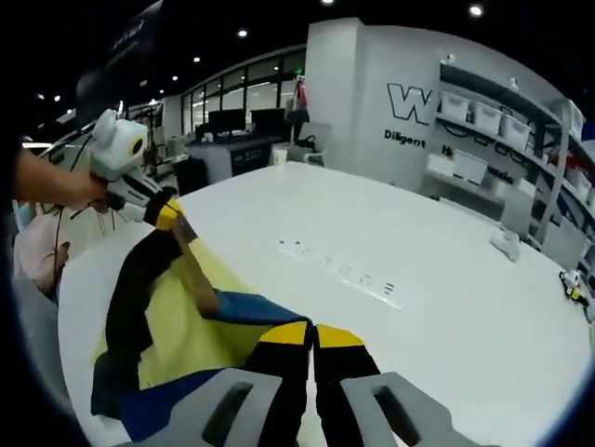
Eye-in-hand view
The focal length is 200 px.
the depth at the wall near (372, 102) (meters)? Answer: around 1.946 m
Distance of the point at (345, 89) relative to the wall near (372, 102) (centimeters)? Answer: around 37.8 cm
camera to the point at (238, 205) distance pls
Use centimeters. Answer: around 55.0 cm
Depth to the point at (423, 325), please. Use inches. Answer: around 9.5 in
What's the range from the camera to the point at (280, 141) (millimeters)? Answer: around 2313 mm
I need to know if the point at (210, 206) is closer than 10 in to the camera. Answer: no
